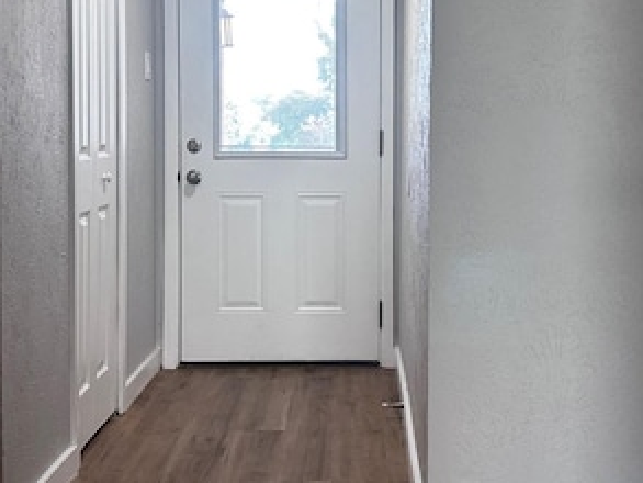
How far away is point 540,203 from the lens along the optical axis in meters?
2.03

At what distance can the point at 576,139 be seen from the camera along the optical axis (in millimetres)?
2007

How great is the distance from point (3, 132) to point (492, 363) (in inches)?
50.8

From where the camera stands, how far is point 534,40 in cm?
197

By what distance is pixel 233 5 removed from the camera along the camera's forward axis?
3.57 meters

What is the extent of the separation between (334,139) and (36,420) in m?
1.76

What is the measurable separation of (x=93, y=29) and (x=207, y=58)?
85 cm

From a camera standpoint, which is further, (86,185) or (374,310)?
(374,310)

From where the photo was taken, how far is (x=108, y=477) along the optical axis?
2.68m

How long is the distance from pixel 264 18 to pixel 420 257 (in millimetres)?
1653

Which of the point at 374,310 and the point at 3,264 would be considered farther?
the point at 374,310

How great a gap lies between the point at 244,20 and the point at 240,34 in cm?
6

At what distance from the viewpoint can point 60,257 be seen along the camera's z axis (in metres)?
2.49

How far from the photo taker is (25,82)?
2.18 meters

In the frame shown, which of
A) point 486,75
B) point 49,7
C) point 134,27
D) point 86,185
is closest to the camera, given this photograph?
point 486,75

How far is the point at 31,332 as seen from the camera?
2.33 meters

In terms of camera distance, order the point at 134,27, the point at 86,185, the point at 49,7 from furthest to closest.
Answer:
the point at 134,27
the point at 86,185
the point at 49,7

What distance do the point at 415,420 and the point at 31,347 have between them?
110cm

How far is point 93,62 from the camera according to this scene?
2.81m

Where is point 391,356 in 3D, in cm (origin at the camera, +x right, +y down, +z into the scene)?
(31, 49, 374)

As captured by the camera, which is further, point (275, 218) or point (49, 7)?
point (275, 218)

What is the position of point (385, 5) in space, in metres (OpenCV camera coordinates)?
(0.27, -1.00, 3.53)

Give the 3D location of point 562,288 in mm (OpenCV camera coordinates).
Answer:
(588, 113, 2062)
